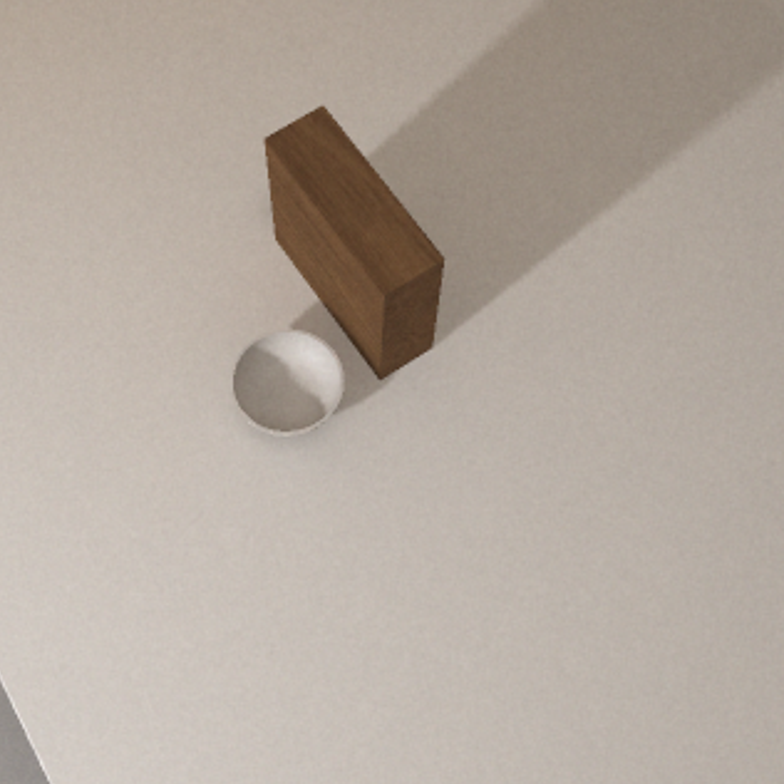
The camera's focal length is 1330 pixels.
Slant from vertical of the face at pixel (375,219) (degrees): 90
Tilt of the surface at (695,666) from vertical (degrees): 90
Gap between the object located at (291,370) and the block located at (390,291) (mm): 24
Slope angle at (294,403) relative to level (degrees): 1
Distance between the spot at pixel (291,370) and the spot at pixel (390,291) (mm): 175
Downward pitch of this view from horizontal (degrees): 67
